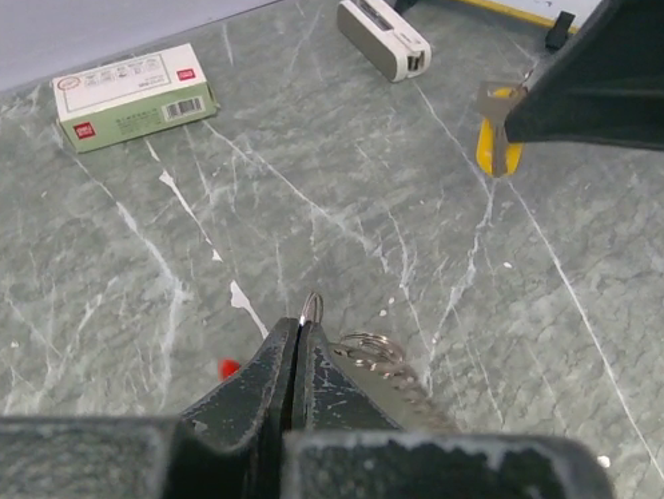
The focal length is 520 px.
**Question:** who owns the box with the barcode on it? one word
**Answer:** Unknown

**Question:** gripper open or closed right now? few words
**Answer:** Closed, jaws together

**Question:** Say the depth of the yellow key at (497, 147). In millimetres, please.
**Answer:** 261

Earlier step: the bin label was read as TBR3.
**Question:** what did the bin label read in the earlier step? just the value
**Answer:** TBR3

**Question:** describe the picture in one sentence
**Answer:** Dark jaws reach over a grey marble-patterned surface with metal rings near the tips, a white and green box, a white device and a small yellow and silver item further back.

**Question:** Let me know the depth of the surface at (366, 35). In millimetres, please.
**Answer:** 465

